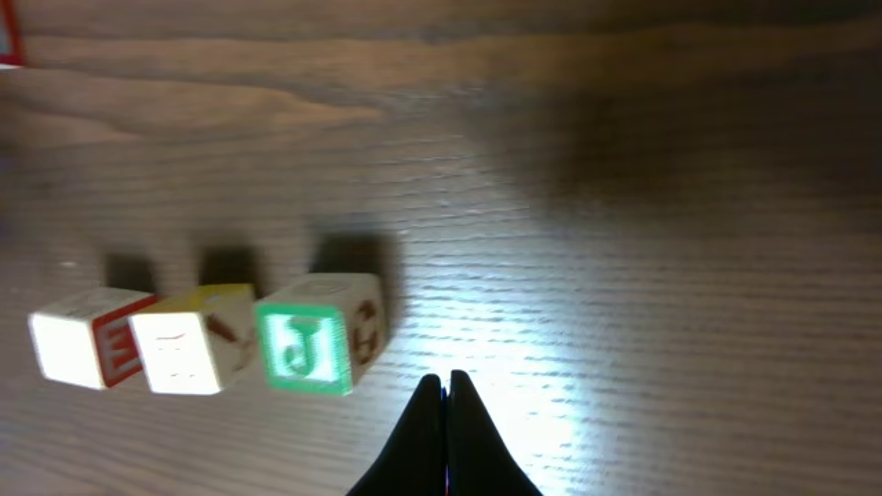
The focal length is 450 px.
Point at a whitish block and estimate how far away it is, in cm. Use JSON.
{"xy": [80, 332], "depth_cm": 16.4}
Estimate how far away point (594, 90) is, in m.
0.12
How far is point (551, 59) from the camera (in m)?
0.12
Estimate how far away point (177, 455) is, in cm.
21.3
